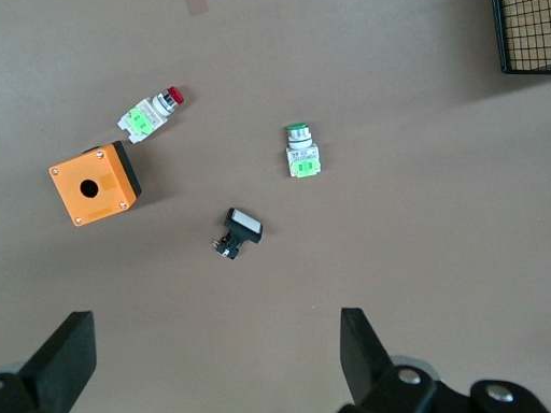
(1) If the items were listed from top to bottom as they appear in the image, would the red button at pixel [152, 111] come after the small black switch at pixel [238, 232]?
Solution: no
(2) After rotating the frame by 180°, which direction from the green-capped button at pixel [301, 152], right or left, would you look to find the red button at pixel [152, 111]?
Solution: right
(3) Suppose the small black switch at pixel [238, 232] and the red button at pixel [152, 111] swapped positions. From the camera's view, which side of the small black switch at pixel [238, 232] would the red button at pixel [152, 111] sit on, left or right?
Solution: right
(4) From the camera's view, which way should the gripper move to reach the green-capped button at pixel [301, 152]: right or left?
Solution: right
